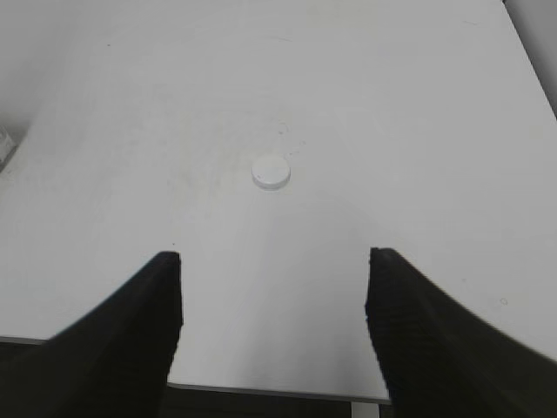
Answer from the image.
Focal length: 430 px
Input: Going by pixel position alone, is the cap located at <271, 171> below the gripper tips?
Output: No.
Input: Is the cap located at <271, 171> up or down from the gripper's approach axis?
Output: Shift down.
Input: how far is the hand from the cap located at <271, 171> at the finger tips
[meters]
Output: It measures 0.320 meters.
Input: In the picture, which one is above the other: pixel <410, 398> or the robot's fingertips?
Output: The robot's fingertips appear above pixel <410, 398> in the picture.
